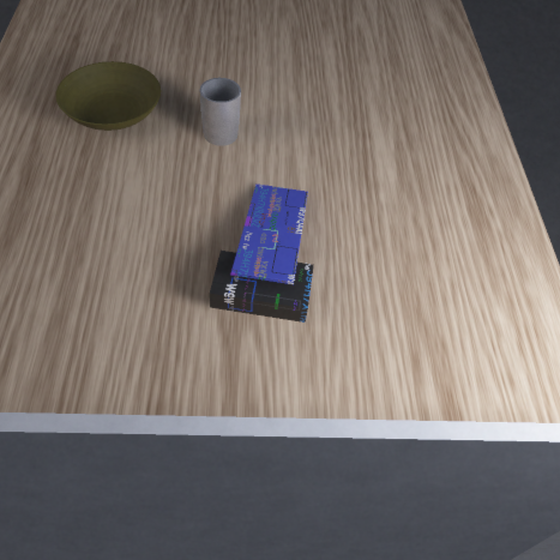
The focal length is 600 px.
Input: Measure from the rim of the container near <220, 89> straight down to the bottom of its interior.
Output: 0.082 m
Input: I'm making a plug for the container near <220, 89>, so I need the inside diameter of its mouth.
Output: 0.059 m
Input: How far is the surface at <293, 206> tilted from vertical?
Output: 78°
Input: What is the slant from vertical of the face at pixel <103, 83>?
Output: 49°
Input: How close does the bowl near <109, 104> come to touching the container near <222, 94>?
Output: 0.077 m
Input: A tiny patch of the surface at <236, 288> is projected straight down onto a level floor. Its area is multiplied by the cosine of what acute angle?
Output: 0°
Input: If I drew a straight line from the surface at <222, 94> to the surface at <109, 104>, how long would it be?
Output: 0.211 m
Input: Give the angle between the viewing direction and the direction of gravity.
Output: 37°
